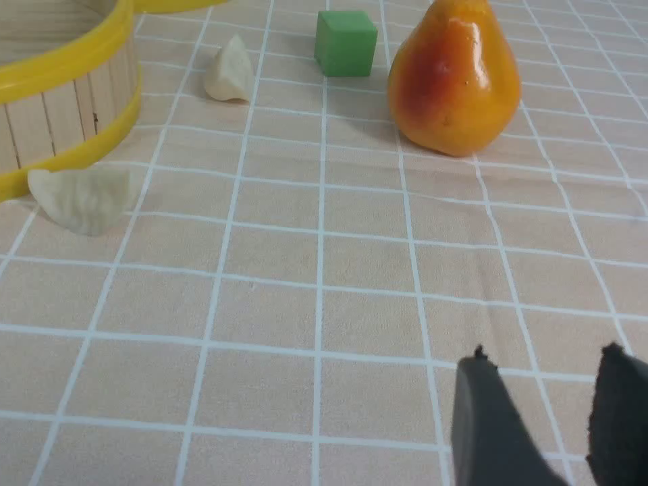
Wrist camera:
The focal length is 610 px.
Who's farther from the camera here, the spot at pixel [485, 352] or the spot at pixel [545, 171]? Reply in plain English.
The spot at pixel [545, 171], by depth.
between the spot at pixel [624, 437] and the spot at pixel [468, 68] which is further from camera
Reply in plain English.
The spot at pixel [468, 68] is the farther one.
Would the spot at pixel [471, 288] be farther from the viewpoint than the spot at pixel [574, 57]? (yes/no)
no
